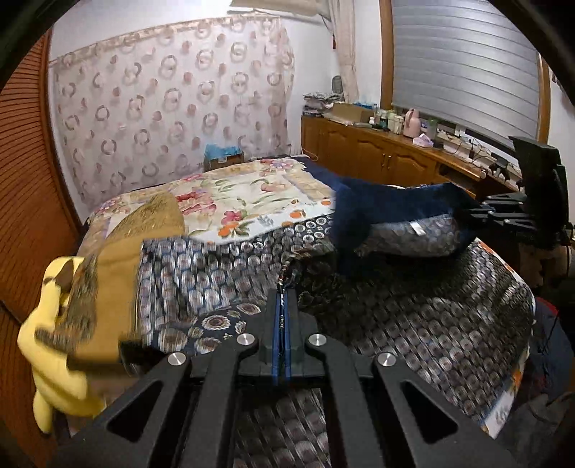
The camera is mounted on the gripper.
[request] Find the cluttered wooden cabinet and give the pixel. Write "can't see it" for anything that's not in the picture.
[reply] 377,154
